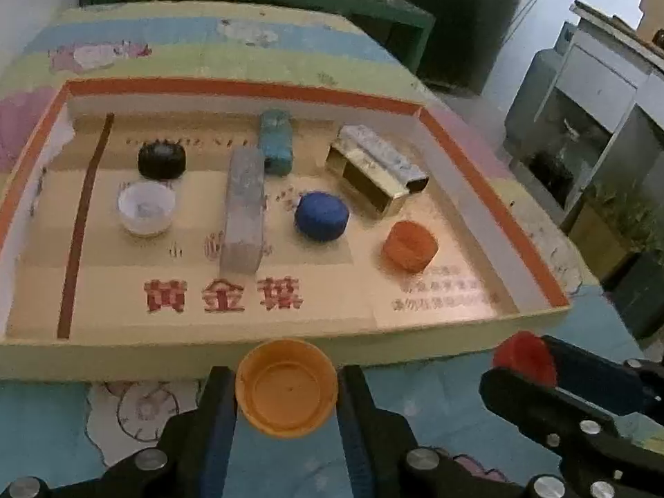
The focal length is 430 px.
Prompt: Which is it for the blue cap at (321, 214) to reach the orange cap at (287, 385): farther from the camera, or closer to it?
Response: closer

Prompt: Does the blue cap at (321, 214) measure narrower than 7cm? (Y/N)
Response: Y

